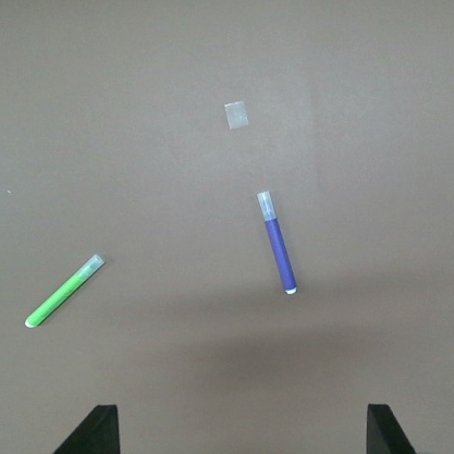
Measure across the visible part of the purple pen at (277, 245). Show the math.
Physical span ≈ 13.1 cm
Edges: (262, 192), (292, 293)
Span in the image = √((292 − 262)² + (293 − 192)²) = 105 px
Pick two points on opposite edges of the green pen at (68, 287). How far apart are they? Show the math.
Physical span ≈ 13.5 cm
Edges: (27, 326), (101, 257)
Span in the image = √((101 − 27)² + (326 − 257)²) = 101 px
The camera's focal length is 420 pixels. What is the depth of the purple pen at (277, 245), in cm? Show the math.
Distance from the camera = focal length × physical span / span in the image = 420 × 13.1 / 105 = 52.4 cm
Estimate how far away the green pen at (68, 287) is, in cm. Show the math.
Distance from the camera = focal length × physical span / span in the image = 420 × 13.5 / 101 = 56.1 cm
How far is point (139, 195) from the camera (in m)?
0.529
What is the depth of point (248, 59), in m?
0.506
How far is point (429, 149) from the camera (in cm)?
51.7
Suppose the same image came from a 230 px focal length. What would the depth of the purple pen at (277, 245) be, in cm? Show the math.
Distance from the camera = focal length × physical span / span in the image = 230 × 13.1 / 105 = 28.7 cm
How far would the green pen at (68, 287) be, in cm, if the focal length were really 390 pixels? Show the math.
Distance from the camera = focal length × physical span / span in the image = 390 × 13.5 / 101 = 52.1 cm
